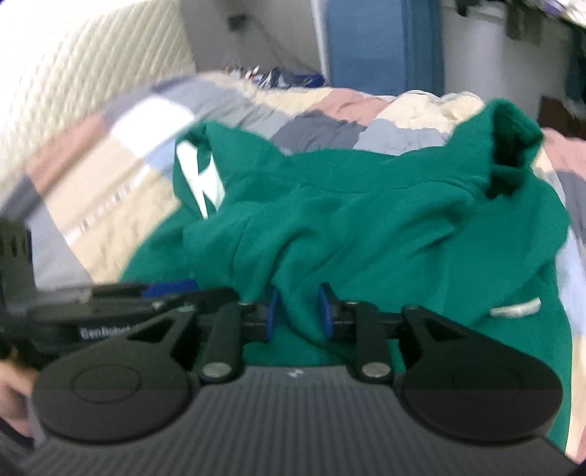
Checking the surface at (x=93, y=213) against the surface at (x=198, y=53), the one with less depth is the surface at (x=93, y=213).
The estimated depth of the surface at (x=154, y=52) from the camera is 79.8cm.
Of the surface at (x=336, y=102) and the surface at (x=81, y=252), the one with the larger depth is the surface at (x=336, y=102).
The camera sees the surface at (x=211, y=30) at a depth of 107.5cm.
